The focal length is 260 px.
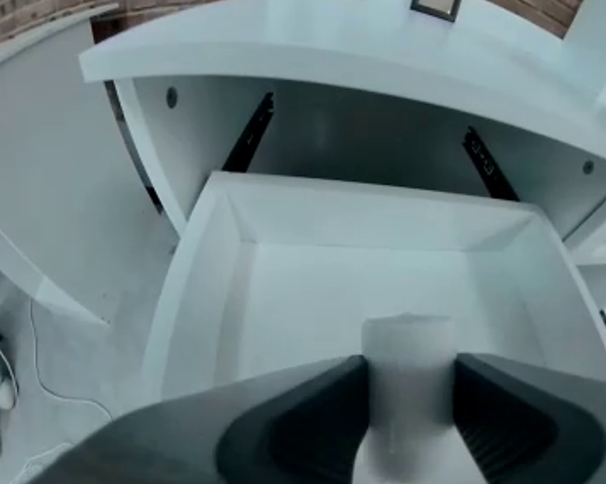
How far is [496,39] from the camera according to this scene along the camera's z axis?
321 mm

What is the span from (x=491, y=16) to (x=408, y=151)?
414mm

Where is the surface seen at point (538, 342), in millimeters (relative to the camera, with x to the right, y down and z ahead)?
(231, 115, 181)

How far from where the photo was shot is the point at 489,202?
20.7 centimetres

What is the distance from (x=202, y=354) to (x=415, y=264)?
0.208m

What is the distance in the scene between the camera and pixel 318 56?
3.66 inches

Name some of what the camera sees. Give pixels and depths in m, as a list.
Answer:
- open drawer (328, 279): 0.247 m
- white desk (360, 39): 0.108 m

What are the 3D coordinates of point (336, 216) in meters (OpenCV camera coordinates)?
(0.030, -0.023, 0.235)

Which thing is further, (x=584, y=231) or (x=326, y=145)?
(x=326, y=145)

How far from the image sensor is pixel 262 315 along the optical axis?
22.7 centimetres

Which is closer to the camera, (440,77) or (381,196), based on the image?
(440,77)

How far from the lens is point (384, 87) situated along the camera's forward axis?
94 mm

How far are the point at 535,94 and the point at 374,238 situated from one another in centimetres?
19.2

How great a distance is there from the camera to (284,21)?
0.130 meters

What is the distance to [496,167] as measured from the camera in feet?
0.987

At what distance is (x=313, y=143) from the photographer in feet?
1.680

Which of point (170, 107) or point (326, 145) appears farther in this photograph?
point (326, 145)

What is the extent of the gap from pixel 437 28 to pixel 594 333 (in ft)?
1.276
